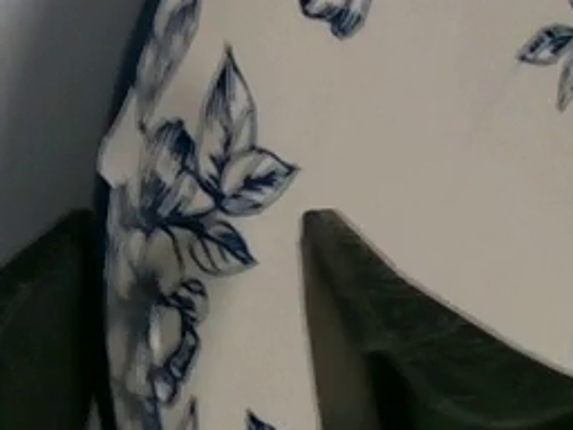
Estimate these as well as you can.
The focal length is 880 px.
> What is the depth value of the surface at 374,234 in centimetres? Just the number.
18.5
> How far away does the surface at 146,12 sit from the point where this was shot in centimetres? Just the number.
12.1
> How far away from the viewer does the surface at 52,384 sit in centimetres? Just the number.
10.4
